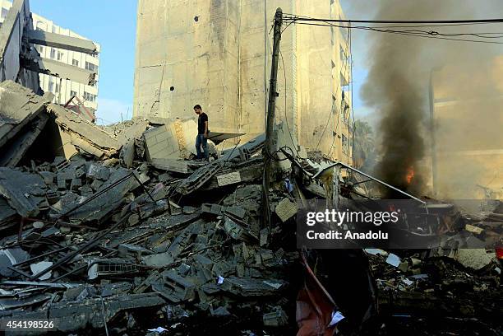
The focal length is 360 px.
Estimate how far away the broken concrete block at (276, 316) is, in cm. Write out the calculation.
Edges: (262, 318), (288, 317)
Real size ≈ 35.1 cm
Size in the image = √((288 − 262)² + (318 − 317)²) = 26 px
Distance = focal length × real size / size in the image = 360 × 35.1 / 26 = 486.0 cm
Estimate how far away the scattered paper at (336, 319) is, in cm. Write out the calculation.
Edges: (328, 325), (342, 314)
Real size ≈ 19.4 cm
Size in the image = √((342 − 328)² + (325 − 314)²) = 18 px
Distance = focal length × real size / size in the image = 360 × 19.4 / 18 = 388.0 cm
